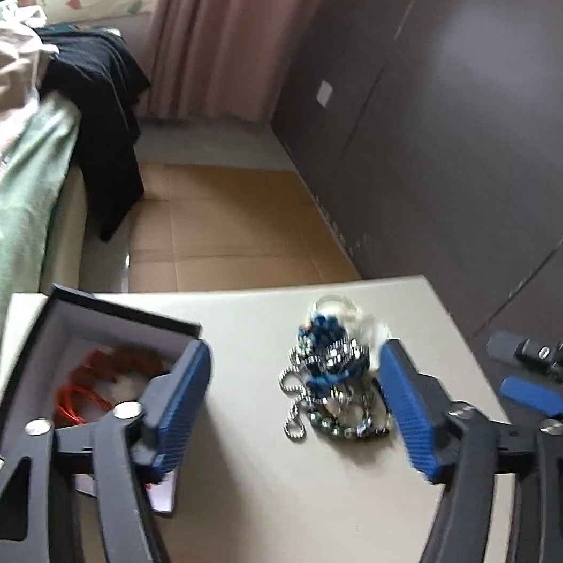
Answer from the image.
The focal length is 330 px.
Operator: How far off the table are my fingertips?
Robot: 116 mm
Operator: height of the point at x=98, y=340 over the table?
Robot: 17 mm
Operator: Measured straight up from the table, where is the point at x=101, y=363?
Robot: 21 mm
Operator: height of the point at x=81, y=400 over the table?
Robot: 17 mm
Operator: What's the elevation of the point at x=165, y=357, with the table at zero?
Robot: 17 mm
